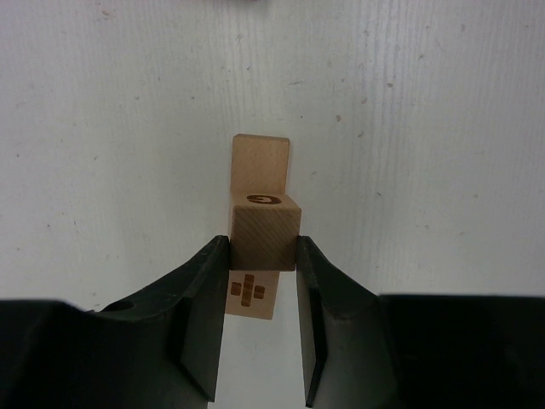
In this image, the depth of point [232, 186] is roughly 7.2 in.
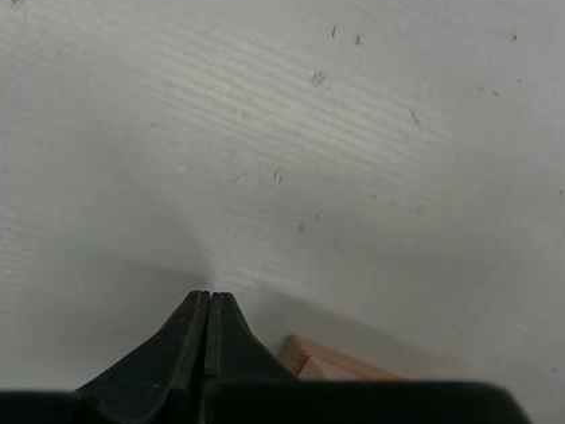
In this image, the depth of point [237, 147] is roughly 6.2 in.
